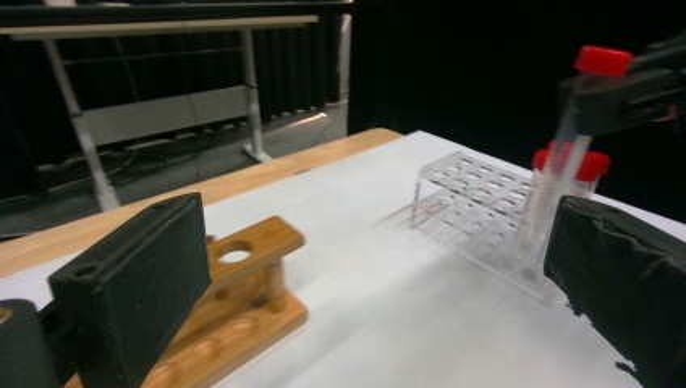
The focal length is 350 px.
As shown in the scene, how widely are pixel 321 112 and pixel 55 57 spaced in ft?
5.350

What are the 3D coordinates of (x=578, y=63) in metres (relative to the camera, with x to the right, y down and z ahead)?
(0.120, -0.067, 0.178)

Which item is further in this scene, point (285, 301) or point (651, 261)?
point (285, 301)

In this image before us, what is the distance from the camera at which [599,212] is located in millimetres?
76

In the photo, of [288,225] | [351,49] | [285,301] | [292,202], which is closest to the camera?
[288,225]

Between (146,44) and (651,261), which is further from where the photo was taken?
(146,44)

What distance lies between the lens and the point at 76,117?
1340 mm

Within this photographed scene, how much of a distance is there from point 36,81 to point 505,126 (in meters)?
2.017

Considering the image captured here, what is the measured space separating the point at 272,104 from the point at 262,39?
1.357 ft

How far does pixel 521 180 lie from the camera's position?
35.6 centimetres

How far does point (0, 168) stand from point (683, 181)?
204.5 cm

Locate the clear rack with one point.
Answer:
(476, 212)

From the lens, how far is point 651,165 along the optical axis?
0.755 metres

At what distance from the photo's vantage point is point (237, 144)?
82.22 inches

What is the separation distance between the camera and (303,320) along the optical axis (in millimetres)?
279

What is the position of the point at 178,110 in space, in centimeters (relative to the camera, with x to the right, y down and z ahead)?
(-77.9, -39.8, 165.9)

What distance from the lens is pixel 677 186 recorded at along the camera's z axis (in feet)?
2.395

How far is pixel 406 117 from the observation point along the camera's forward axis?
58.48 inches
